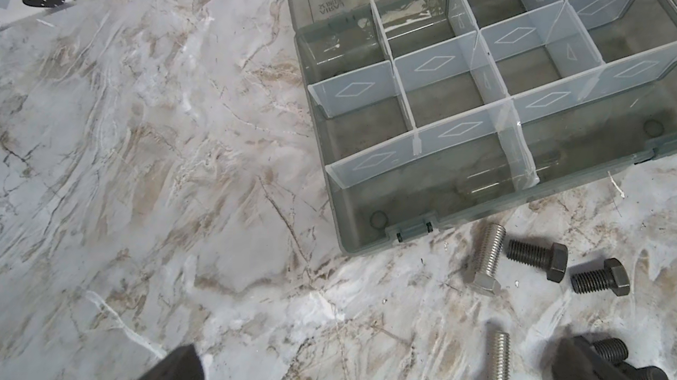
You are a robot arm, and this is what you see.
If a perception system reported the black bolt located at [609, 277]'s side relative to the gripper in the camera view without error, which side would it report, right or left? Right.
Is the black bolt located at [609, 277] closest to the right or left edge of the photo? Right.
